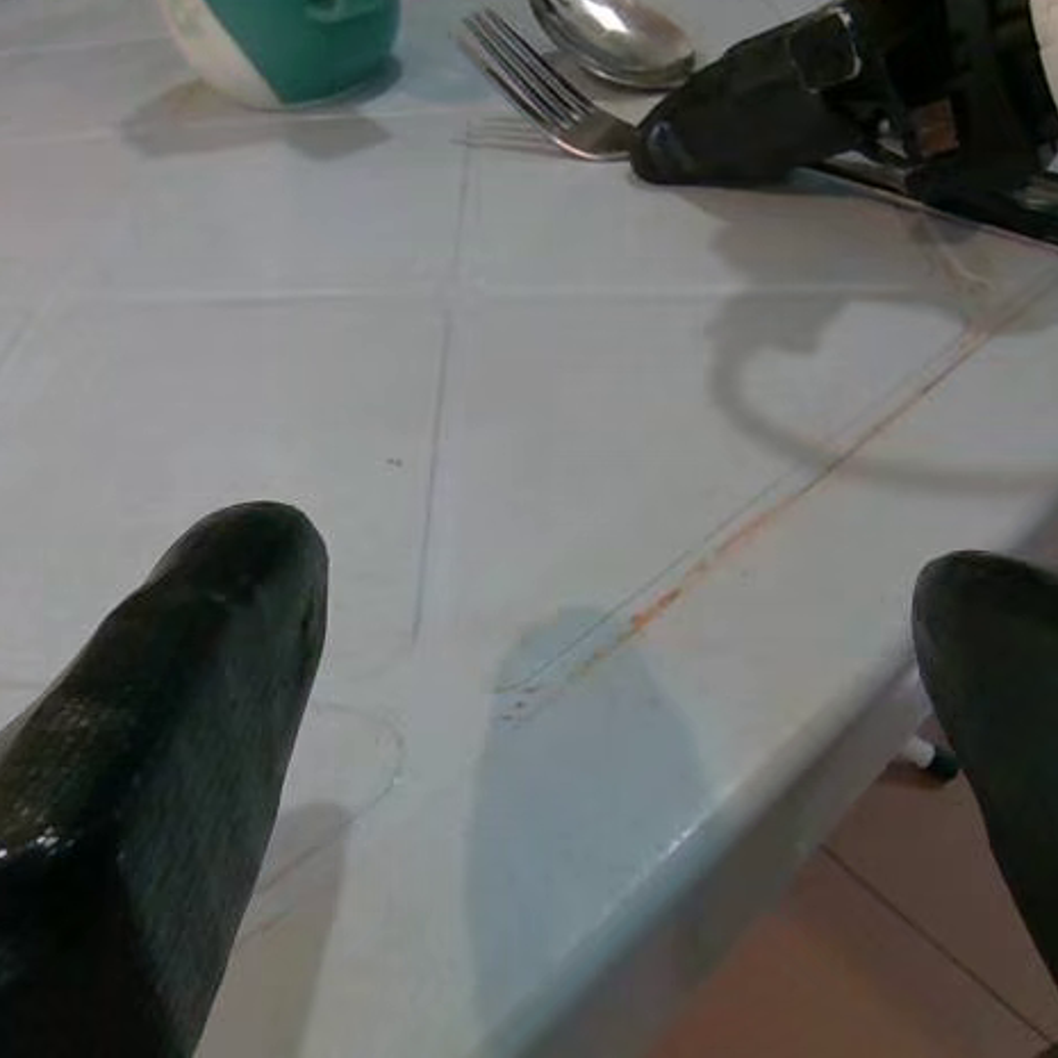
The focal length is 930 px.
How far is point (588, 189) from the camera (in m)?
0.247
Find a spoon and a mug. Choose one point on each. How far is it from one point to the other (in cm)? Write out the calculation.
Spoon: at (606, 28), depth ~ 28.8 cm
Mug: at (276, 35), depth ~ 28.6 cm
Offset across the image ~ 10.2 cm
Depth offset = 28.8 - 28.6 = 0.2 cm
Total distance = sqrt(offset across the image**2 + depth offset**2) = sqrt(10.2**2 + 0.2**2) = 10.2 cm
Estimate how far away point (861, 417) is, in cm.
17.2
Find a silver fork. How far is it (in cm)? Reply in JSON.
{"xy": [549, 101], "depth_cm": 28.1}
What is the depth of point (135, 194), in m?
0.287
